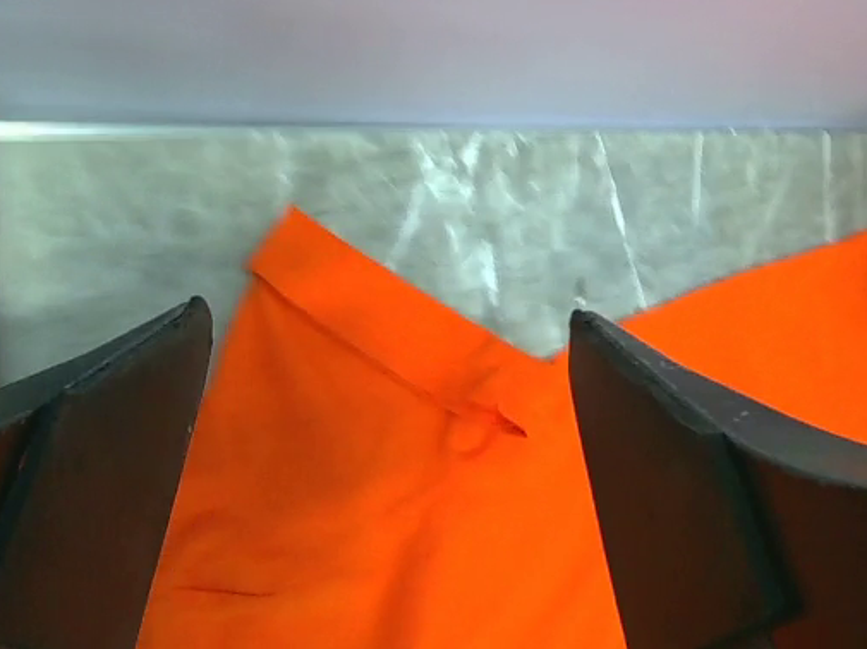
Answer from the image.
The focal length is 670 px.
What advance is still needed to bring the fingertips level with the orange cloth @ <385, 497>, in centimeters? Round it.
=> About 2 cm.
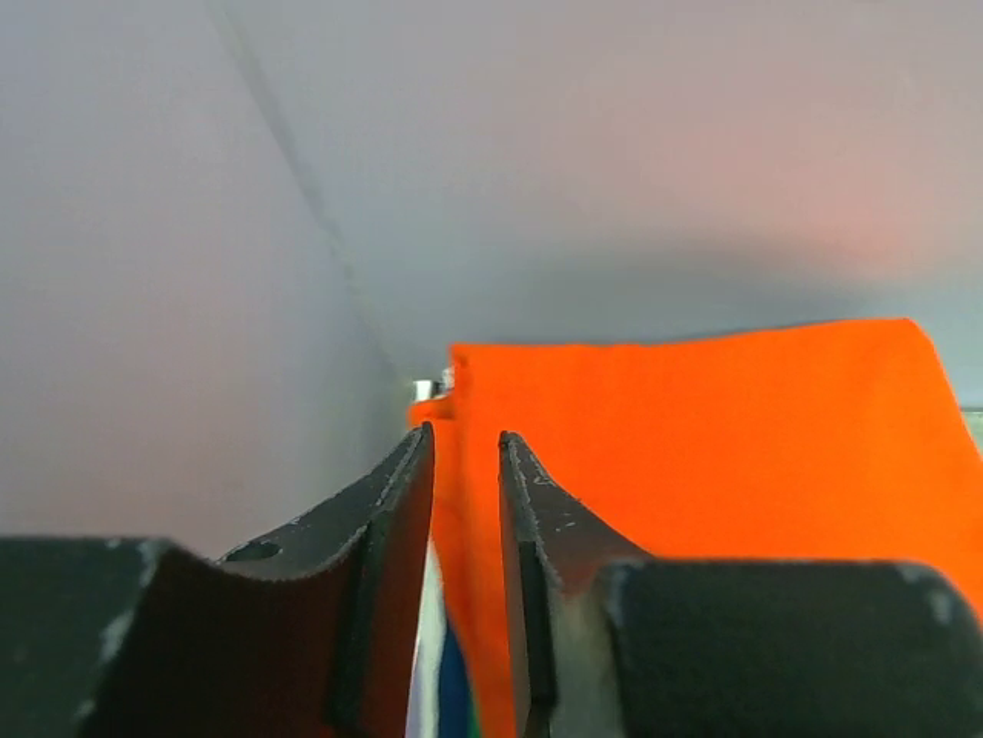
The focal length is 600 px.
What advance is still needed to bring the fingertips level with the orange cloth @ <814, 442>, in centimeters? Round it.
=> About 5 cm.
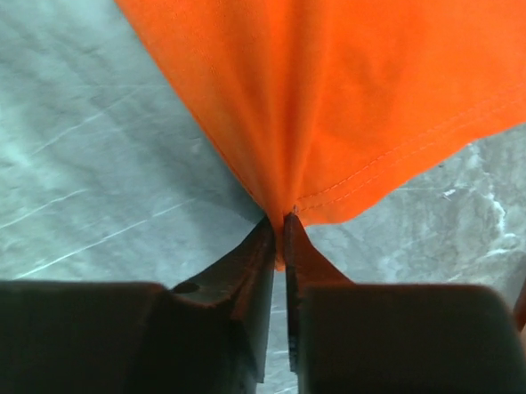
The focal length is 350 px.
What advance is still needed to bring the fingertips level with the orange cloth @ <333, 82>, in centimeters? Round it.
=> About 2 cm.
